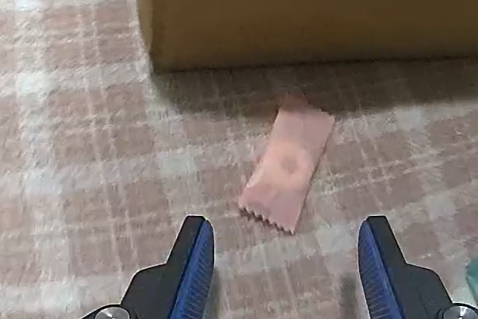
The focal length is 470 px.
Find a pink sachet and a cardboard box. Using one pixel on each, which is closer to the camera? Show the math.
Pink sachet: at (276, 191), depth ≈ 16.3 cm
Cardboard box: at (203, 12), depth ≈ 13.6 cm
Comparison: 13.6 < 16.3
Answer: cardboard box
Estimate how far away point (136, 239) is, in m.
0.144
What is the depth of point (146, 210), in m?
0.149
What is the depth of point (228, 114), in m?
0.172
